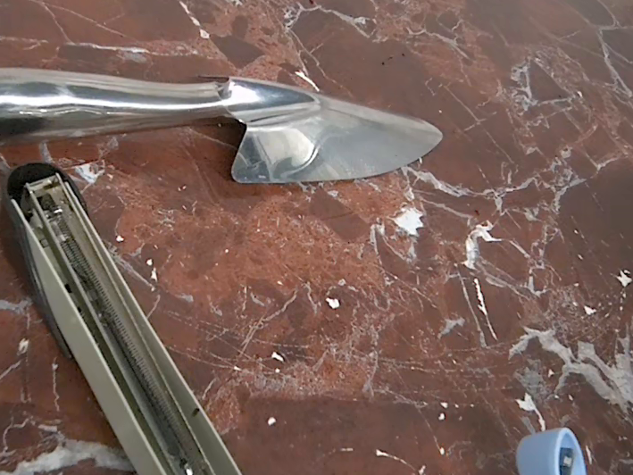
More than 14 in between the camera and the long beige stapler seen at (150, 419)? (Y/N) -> N
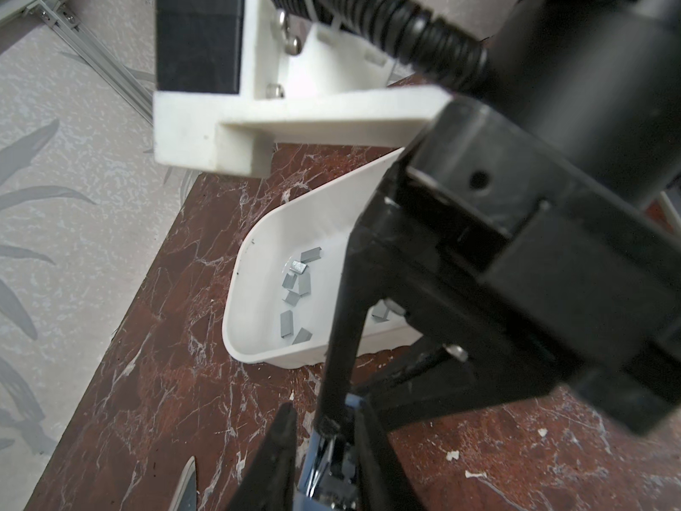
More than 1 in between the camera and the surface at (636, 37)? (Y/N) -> Y
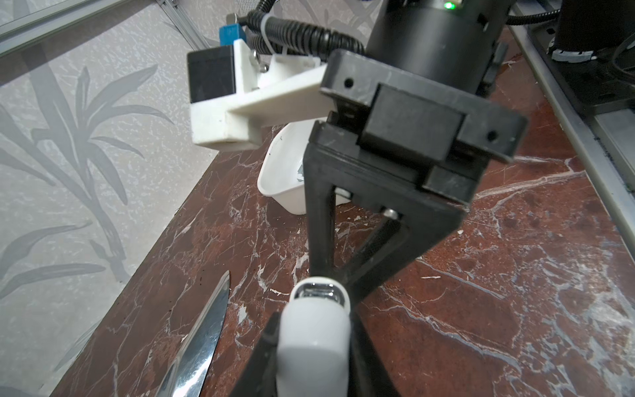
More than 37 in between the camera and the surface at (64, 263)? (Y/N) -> N
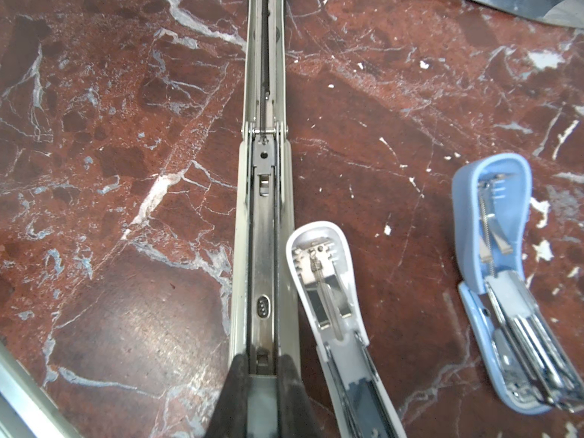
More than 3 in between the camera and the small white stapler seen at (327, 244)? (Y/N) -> Y
